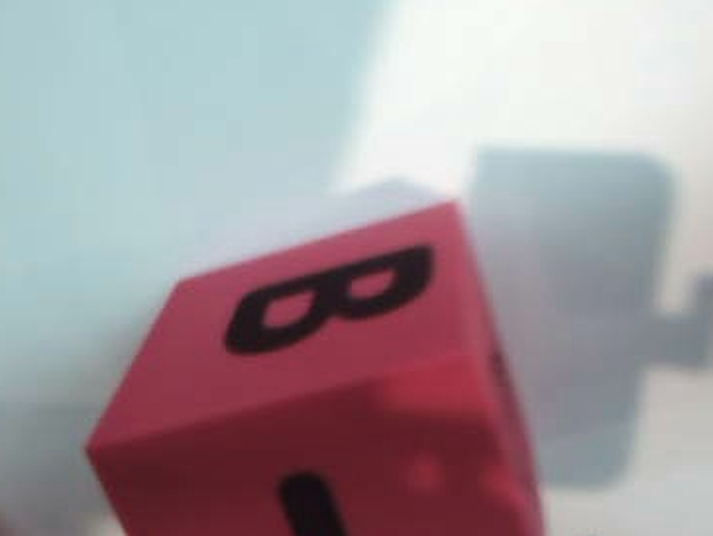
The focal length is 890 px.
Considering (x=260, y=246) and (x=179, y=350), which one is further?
(x=260, y=246)

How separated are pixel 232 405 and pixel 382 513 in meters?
0.024

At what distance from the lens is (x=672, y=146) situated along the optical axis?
0.146 metres

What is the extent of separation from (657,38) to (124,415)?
0.319 feet

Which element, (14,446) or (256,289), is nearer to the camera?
(256,289)

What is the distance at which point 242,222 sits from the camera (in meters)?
0.157

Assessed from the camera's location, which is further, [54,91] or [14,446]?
[14,446]

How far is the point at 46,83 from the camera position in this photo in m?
0.149

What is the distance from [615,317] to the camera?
15.9cm

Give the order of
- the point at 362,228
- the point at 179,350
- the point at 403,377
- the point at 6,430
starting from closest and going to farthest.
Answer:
the point at 403,377
the point at 179,350
the point at 362,228
the point at 6,430

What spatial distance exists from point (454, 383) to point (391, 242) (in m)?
0.040

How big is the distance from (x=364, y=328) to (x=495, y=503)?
27 millimetres

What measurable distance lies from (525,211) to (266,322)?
5.0cm

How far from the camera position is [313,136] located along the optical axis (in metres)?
0.149

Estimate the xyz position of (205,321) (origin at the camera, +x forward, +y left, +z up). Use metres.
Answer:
(0.140, 0.024, -0.008)

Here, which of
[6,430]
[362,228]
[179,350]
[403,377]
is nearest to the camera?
[403,377]

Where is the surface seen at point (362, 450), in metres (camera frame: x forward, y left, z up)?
(0.113, -0.001, -0.023)

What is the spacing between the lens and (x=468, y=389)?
0.356 feet

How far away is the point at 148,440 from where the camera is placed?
0.377ft

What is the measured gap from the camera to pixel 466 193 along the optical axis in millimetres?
152

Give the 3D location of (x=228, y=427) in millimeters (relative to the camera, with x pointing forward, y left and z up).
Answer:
(113, 16, -20)

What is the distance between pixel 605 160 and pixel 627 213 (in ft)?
0.033

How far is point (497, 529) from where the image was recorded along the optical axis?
116mm
